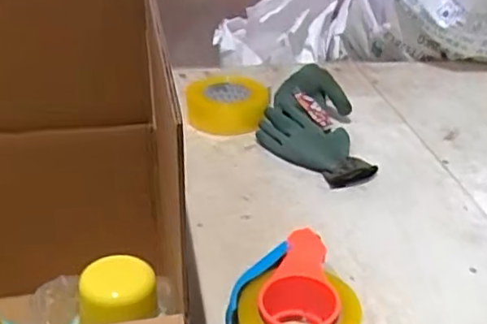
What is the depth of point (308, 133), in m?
0.935
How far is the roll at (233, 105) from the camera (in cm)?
104.0
